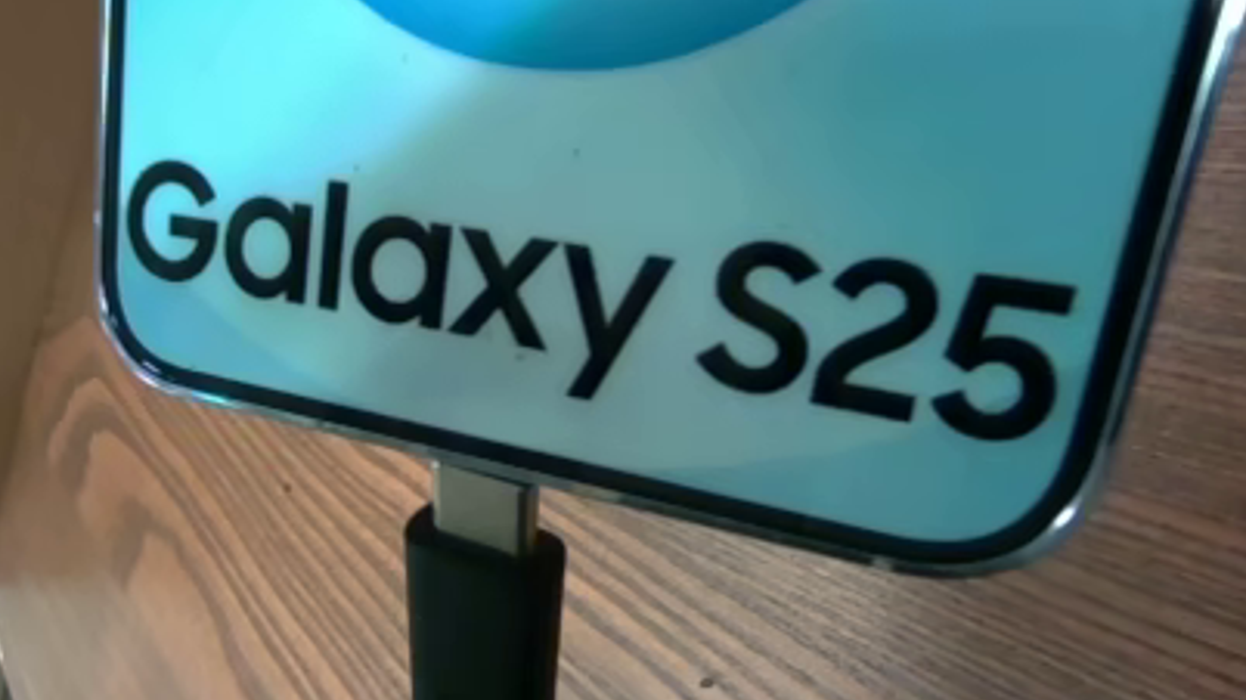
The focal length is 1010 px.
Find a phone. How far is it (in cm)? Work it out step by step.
Pixel: (646, 181)
Endpoints: (100, 224), (1176, 224)
Size in pixels = 1176 - 100 = 1076 px
Actual size: about 6.9 cm
Distance from the camera = focal length * actual size / size in pixels = 1010 * 6.9 / 1076 = 6.5 cm
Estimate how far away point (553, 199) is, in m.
0.062
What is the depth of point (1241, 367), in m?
0.131
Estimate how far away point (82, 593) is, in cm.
52.2
